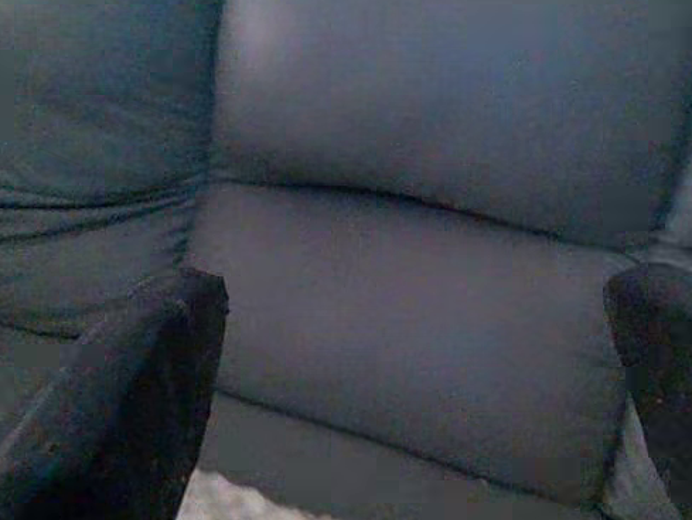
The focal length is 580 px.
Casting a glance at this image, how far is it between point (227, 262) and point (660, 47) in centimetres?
49.3

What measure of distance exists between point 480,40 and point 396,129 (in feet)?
0.38

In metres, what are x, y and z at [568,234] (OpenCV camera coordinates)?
(0.223, -0.026, 0.562)

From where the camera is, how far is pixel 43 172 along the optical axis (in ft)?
2.27

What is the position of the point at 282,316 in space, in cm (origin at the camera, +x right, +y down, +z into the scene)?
(-6.8, 6.1, 62.5)

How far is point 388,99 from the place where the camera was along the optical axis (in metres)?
0.57

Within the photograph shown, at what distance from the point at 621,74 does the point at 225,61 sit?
0.42m

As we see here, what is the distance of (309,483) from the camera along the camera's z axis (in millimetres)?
529

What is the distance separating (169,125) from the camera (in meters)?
0.69

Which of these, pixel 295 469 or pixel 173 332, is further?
pixel 295 469

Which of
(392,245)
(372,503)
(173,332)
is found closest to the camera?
(173,332)

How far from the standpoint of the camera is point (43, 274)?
2.318ft

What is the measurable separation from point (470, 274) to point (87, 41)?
1.622 feet

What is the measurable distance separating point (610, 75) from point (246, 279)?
1.396 feet

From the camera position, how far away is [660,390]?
0.08 meters

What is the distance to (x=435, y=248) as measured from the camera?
0.59 meters

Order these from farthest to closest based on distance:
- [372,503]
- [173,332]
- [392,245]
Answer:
[392,245] > [372,503] > [173,332]

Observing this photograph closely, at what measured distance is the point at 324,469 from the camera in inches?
21.54

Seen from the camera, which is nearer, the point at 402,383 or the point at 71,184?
the point at 402,383

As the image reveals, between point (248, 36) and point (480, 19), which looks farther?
point (248, 36)

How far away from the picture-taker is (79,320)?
70.4 centimetres

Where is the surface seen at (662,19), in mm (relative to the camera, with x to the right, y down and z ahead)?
(283, -215, 491)

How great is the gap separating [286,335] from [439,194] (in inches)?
8.65
